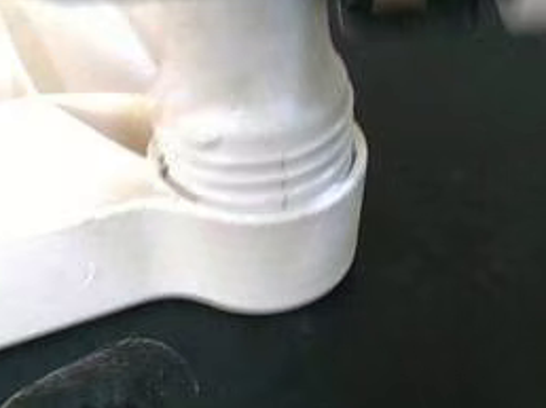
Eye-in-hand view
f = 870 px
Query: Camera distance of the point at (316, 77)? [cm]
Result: 20.9 centimeters
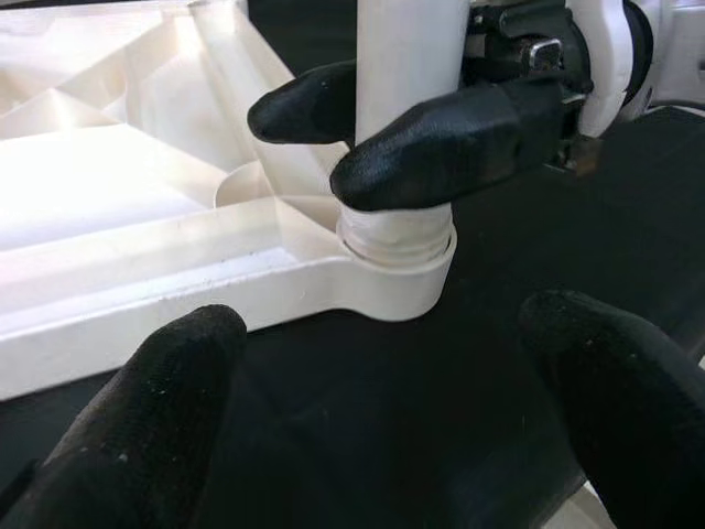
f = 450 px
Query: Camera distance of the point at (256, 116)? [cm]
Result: 19.1 centimeters
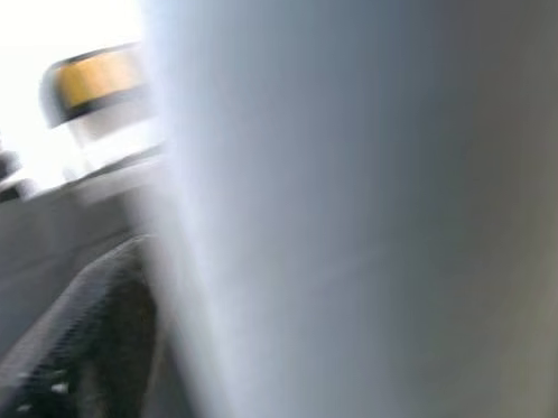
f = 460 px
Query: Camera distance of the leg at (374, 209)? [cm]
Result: 5.1 centimeters
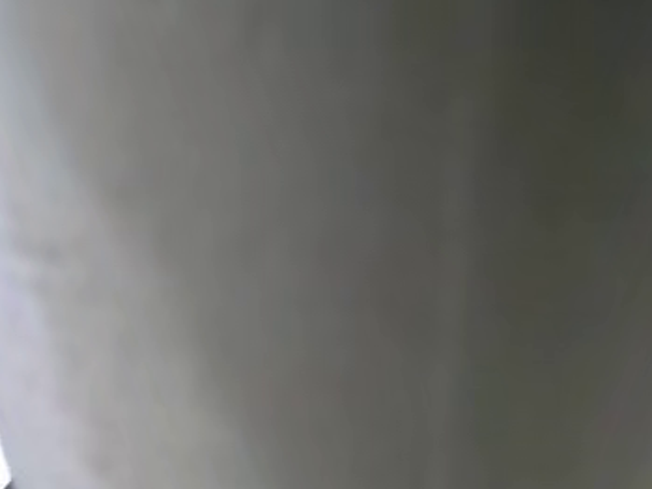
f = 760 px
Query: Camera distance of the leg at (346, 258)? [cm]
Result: 4.3 centimeters
